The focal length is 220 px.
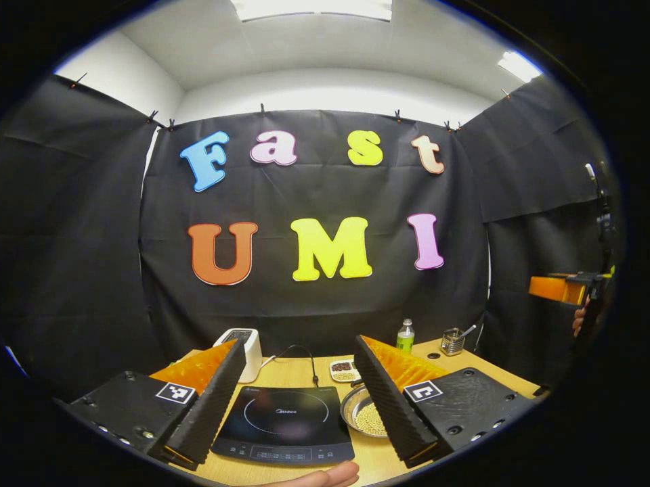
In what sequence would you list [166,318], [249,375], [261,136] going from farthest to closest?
[261,136] > [166,318] > [249,375]

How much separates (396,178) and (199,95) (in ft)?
5.38

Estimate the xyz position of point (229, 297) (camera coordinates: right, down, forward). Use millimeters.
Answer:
(-392, 254, 807)

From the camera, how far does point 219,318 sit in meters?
0.78

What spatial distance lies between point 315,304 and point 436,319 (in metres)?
0.60

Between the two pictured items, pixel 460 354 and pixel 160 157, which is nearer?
pixel 460 354

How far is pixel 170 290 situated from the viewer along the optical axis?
2.457 feet

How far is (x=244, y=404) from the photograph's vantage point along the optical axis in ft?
1.22

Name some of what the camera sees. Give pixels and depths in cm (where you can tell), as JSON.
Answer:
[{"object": "white toaster", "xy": [253, 357], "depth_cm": 55.9}, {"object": "small divided dish", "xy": [343, 370], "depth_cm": 61.7}, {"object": "induction cooktop", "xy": [284, 424]}, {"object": "counter", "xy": [305, 370], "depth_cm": 62.8}, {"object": "green-labelled bottle", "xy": [405, 336], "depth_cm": 62.3}, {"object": "utensil", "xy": [453, 341], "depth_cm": 61.8}]

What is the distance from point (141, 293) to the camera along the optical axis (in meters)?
0.66

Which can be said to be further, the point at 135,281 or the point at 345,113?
the point at 345,113

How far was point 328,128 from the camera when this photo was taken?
0.99 metres

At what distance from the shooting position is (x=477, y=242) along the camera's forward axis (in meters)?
0.96

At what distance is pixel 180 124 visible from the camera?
90.6 cm

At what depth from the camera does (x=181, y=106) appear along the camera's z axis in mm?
1035

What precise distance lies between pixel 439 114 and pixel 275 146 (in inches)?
48.54

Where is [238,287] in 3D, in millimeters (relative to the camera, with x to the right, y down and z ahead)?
(-352, 205, 822)

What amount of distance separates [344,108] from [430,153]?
1.907 feet
